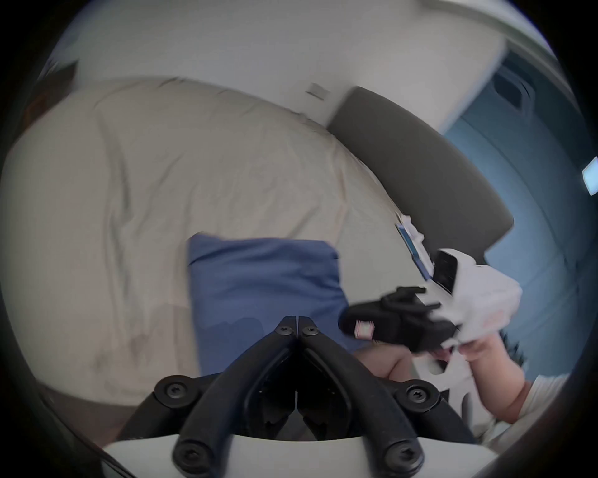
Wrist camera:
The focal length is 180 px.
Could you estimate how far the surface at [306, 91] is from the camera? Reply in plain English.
The surface at [306, 91] sits 1077 millimeters from the camera.
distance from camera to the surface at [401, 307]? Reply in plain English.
The surface at [401, 307] sits 140 millimeters from the camera.
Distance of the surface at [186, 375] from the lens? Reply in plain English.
The distance between the lens and the surface at [186, 375] is 121 millimeters.
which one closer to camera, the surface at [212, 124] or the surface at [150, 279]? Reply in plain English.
Measured from the camera, the closer of the surface at [212, 124] and the surface at [150, 279] is the surface at [150, 279].
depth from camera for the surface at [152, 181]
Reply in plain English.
Measured from the camera, the surface at [152, 181] is 228 millimeters away.
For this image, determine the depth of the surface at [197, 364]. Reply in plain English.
The surface at [197, 364] lies at roughly 134 millimeters from the camera.
